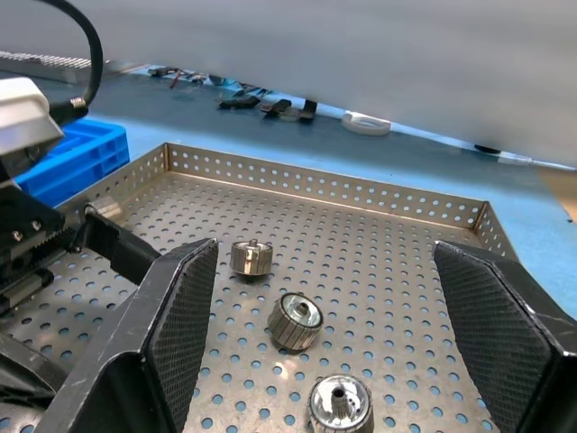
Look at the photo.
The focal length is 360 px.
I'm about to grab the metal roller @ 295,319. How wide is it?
3.4 centimeters
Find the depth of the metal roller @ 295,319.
23.7 centimeters
